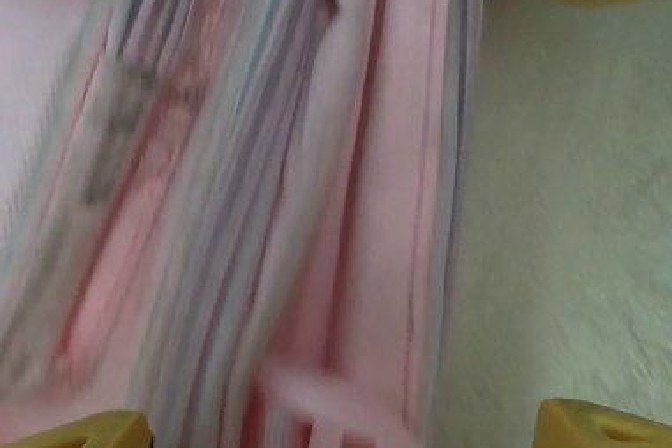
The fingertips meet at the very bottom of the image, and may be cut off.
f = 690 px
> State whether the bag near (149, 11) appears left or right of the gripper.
left
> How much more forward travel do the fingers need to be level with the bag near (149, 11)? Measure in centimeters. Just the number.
4.3
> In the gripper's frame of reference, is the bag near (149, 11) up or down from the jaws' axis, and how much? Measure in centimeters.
up: 4.8
